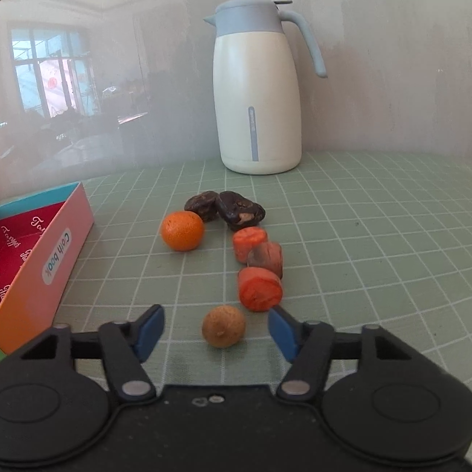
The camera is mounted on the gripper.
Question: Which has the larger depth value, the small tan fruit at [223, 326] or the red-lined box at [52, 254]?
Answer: The red-lined box is farther.

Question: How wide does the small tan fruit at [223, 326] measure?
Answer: 2.6 centimeters, roughly.

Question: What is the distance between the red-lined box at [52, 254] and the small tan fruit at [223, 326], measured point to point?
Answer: approx 16.9 centimeters

